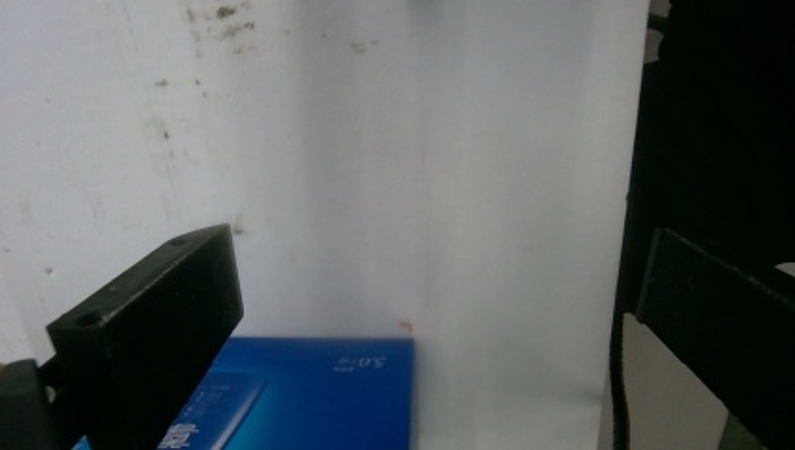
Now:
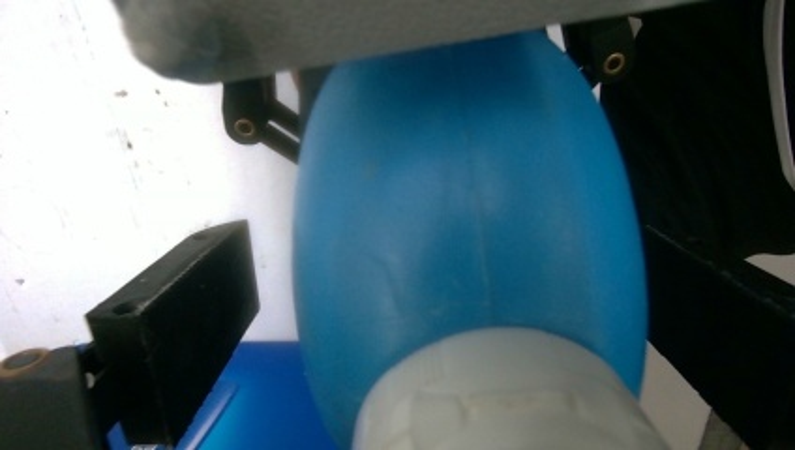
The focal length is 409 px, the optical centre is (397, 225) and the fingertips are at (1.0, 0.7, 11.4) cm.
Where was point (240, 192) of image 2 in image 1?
[275, 184]
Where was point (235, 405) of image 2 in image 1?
[264, 400]
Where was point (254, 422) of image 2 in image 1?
[284, 417]
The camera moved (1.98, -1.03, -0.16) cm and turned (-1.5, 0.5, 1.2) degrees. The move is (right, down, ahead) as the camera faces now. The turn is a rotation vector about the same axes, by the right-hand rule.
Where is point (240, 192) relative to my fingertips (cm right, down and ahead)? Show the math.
Same point in image 1: (275, 184)
Lens distortion: small
Corrected for the turn = (275, 184) rotated by (1.5, -0.5, -1.2) degrees = (270, 176)
Shift in x = 270 − 240 = 30 px
Pixels from centre = 270 − 397 = -127 px
Depth = (focal length × move right − pixels from centre × move ahead) / shift = (409 × 1.98 − (-127) × (-0.16)) / 30 = (809.82 − 20.32) / 30 = 789.5 / 30 = 26.3 cm
Right of the camera = (x − centre x) × depth / focal length = (240 − 397) × 26.3 / 409 = -10.1 cm
Down from the camera = (y − centre y) × depth / focal length = (192 − 225) × 26.3 / 409 = -2.1 cm
From the fingertips = (right, down, depth) − fingertips = (-10.1, -2.1, 26.3) − (1.0, 0.7, 11.4) = (-11.1, -2.8, 14.9) cm
Between the fingers? no
